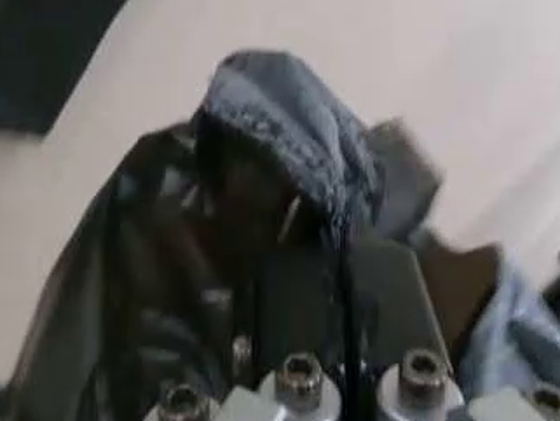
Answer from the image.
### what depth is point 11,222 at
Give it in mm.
535 mm.

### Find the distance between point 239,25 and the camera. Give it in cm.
54.7 cm.

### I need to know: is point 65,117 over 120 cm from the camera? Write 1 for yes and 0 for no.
0

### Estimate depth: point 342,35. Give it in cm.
64.0 cm.

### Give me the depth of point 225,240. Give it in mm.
127 mm.

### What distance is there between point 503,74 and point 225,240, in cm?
87.5 cm.

